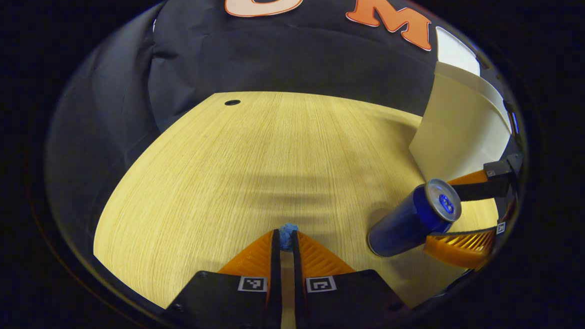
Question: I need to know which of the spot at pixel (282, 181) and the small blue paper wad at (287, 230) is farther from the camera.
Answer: It would be the spot at pixel (282, 181).

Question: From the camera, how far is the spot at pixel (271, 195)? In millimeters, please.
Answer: I'd estimate 221 millimeters.

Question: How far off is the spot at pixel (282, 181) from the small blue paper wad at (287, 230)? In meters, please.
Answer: Straight line: 0.113 meters.

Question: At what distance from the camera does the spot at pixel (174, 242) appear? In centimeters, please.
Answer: Its depth is about 14.2 centimeters.

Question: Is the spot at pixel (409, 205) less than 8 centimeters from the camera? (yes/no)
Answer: no

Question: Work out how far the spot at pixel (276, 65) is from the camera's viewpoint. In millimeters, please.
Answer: About 456 millimeters.

